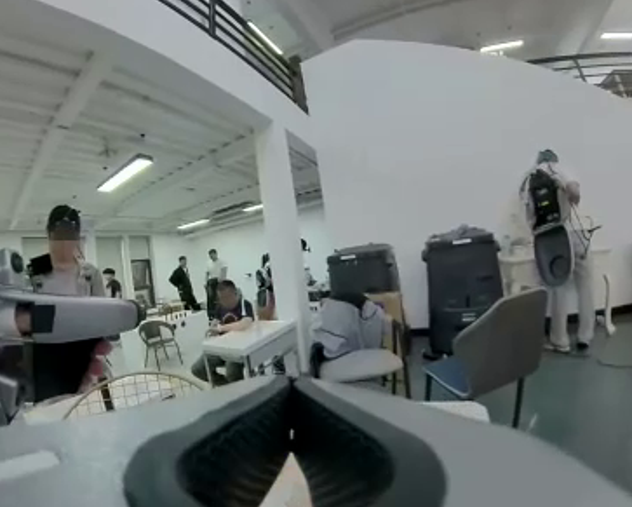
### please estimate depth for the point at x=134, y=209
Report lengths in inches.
171.2 inches.

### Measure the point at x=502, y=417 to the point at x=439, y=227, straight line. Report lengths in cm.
180.8 centimeters.

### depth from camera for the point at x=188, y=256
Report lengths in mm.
5997 millimeters.

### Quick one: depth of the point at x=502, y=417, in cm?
124.8 centimeters.

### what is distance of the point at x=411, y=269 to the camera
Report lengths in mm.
2701 millimeters.

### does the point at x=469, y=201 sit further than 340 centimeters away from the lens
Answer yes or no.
No.

